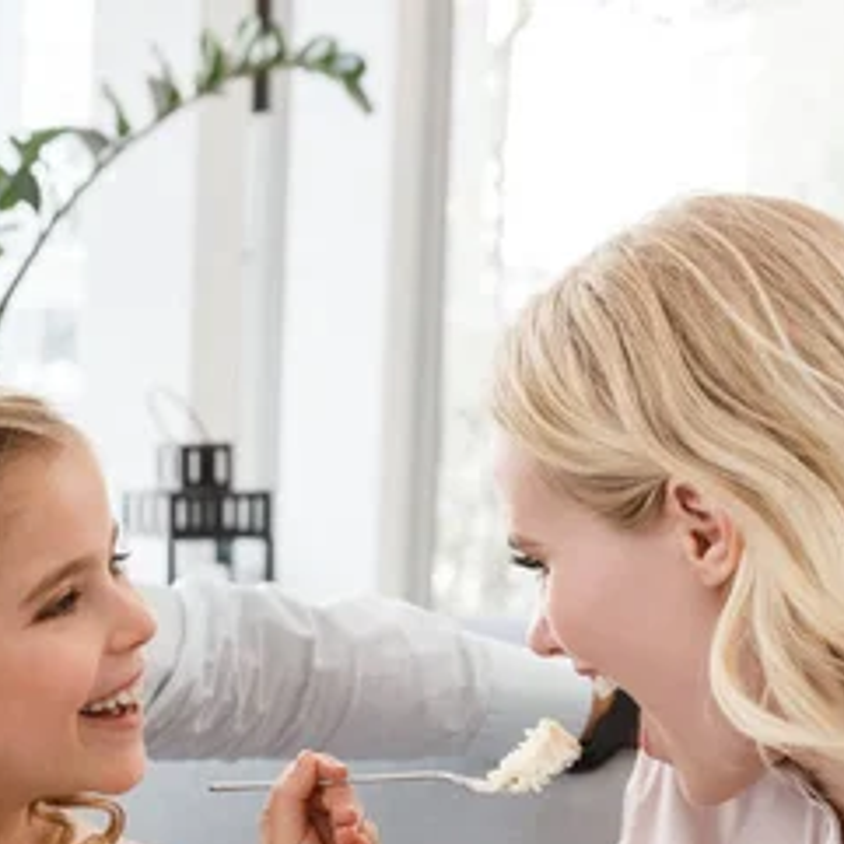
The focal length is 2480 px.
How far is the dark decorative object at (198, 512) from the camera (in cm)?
413.3
